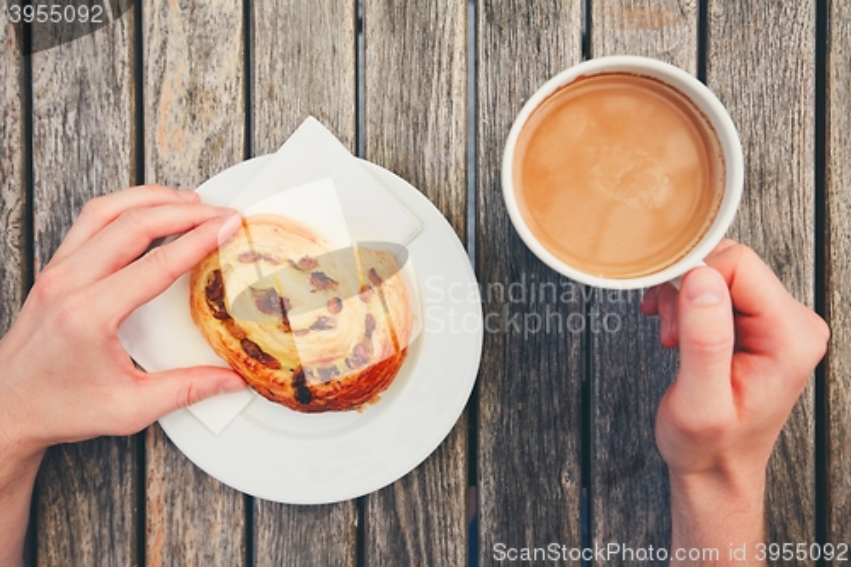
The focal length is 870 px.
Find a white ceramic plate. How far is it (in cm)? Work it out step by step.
Pixel: (378, 428)
Edges: (259, 496), (467, 257)
Size in pixels = sqrt((467 - 259)^2 + (496 - 257)^2) = 317 px
Physical size: about 16.1 cm
Distance = focal length * physical size / size in pixels = 870 * 16.1 / 317 = 44.2 cm
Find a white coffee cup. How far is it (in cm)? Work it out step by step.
Pixel: (707, 111)
Edges: (511, 218), (732, 125)
Size in pixels = sqrt((732 - 511)^2 + (218 - 125)^2) = 240 px
Physical size: about 9.9 cm
Distance = focal length * physical size / size in pixels = 870 * 9.9 / 240 = 35.9 cm
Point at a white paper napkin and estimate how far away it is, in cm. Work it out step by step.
Pixel: (286, 193)
Edges: (147, 370), (361, 166)
Size in pixels = sqrt((361 - 147)^2 + (370 - 166)^2) = 296 px
Physical size: about 14.7 cm
Distance = focal length * physical size / size in pixels = 870 * 14.7 / 296 = 43.2 cm
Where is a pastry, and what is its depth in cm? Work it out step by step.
Pixel: (303, 315)
Edges: (198, 266), (402, 361)
Size in pixels = sqrt((402 - 198)^2 + (361 - 266)^2) = 225 px
Physical size: about 10.9 cm
Distance = focal length * physical size / size in pixels = 870 * 10.9 / 225 = 42.1 cm
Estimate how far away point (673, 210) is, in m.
0.373
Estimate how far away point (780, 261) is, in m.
0.467
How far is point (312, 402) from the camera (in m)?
0.424
